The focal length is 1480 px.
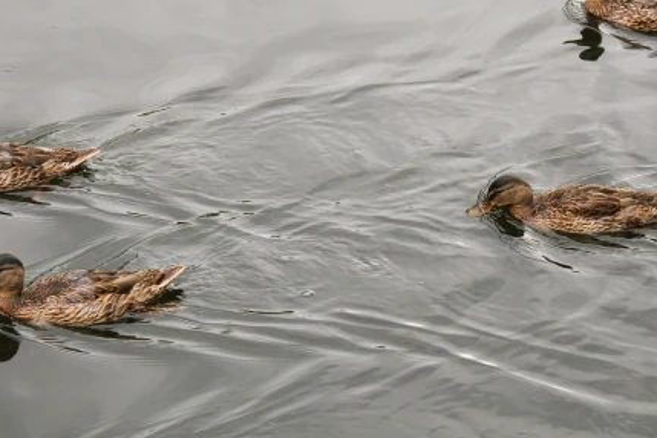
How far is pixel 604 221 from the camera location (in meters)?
11.5

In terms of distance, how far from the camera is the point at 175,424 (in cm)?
929

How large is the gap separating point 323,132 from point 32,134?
2.57m

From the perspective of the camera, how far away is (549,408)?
9.52 meters

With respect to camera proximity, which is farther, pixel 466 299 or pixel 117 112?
pixel 117 112

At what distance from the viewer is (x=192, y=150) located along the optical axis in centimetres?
1241

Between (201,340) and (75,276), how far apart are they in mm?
1091

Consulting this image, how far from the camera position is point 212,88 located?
13.5 meters

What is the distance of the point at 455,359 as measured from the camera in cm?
996

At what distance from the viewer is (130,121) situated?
12.9 m

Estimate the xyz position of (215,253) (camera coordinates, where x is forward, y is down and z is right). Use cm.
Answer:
(1112, 26, -85)

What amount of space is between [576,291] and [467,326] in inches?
38.2

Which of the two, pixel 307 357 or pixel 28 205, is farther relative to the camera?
pixel 28 205

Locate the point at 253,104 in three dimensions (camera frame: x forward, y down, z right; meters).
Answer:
(13.20, -1.02, -0.67)

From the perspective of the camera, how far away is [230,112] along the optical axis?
42.8 ft

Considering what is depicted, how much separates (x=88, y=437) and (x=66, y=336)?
141 cm

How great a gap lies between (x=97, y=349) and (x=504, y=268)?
10.2 feet

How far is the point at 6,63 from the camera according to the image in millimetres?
14082

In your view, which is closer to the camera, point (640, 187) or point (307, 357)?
point (307, 357)

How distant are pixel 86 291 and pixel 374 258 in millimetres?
2163

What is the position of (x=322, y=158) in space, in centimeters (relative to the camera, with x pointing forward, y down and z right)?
(1237, -51, -5)
